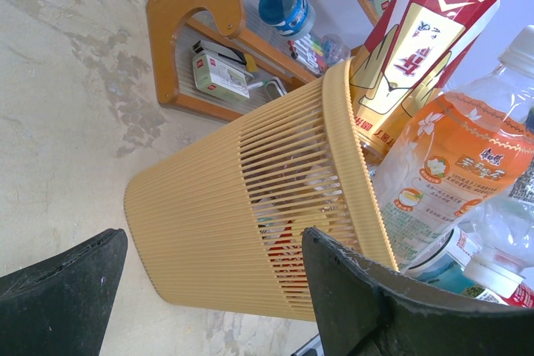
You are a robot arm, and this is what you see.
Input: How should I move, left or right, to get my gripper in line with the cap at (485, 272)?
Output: right
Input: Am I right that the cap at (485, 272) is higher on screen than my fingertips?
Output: no
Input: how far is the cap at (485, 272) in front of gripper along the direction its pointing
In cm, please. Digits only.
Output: 2.3
